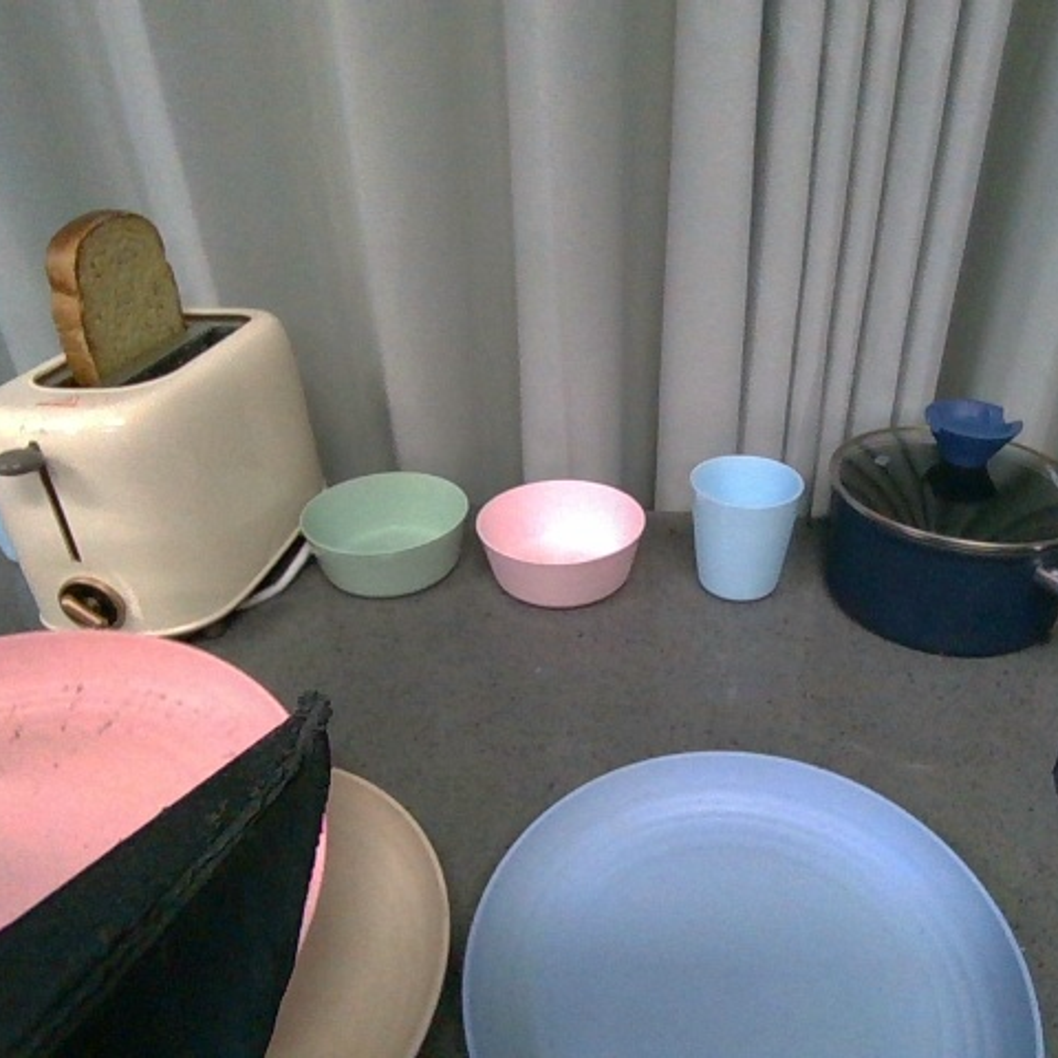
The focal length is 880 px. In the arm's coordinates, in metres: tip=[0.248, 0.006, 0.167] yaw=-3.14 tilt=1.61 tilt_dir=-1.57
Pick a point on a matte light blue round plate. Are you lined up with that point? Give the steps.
Matte light blue round plate: pixel (730, 904)
Spot straight below the gripper: below the image
Offset right in the image ≈ 0.033 m
Offset up in the image ≈ 0.187 m
Image right, in the arm's axes = (cos(yaw), sin(yaw)) = (cos(-3.14), sin(-3.14)) = (-1.000, -0.002)
Image up, in the arm's axes = (-sin(yaw), cos(yaw)) = (0.002, -1.000)
Move = offset right × image right + offset up × image up = 0.033 × (-1.000, -0.002) + 0.187 × (0.002, -1.000) = (-0.033, -0.187) m
New position = tip + move = (0.248, 0.006) + (-0.033, -0.187) = (0.215, -0.181) m
Distance to move = √((-0.033)² + (-0.187)²) = 0.190 m
Lined up (within 0.02 m)? 0.190 ≥ 0.02, so no
